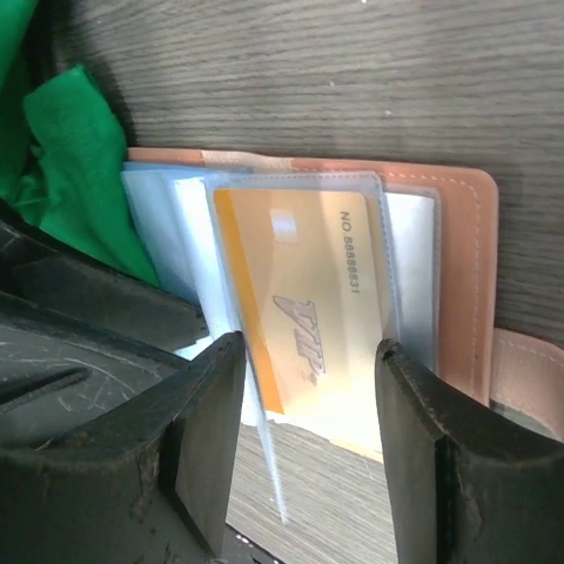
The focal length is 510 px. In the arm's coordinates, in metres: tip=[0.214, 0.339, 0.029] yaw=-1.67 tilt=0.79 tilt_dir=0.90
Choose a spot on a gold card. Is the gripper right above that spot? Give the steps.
Gold card: at (301, 235)
Spot straight below the gripper: (333, 333)
Gap right in the image ~ -0.010 m
Gap up in the image ~ 0.030 m
Image right, in the arm's axes = (cos(yaw), sin(yaw)) = (cos(-1.67), sin(-1.67)) = (-0.099, -0.995)
Image up, in the arm's axes = (-sin(yaw), cos(yaw)) = (0.995, -0.099)
Move = gap right * image right + gap up * image up = -0.010 * (-0.099, -0.995) + 0.030 * (0.995, -0.099) = (0.031, 0.007) m
Goal = tip + move = (0.214, 0.339) + (0.031, 0.007) = (0.245, 0.346) m
Length of the move = sqrt(0.031**2 + 0.007**2) = 0.032 m
Lined up (within 0.02 m)? 0.032 >= 0.02, so no
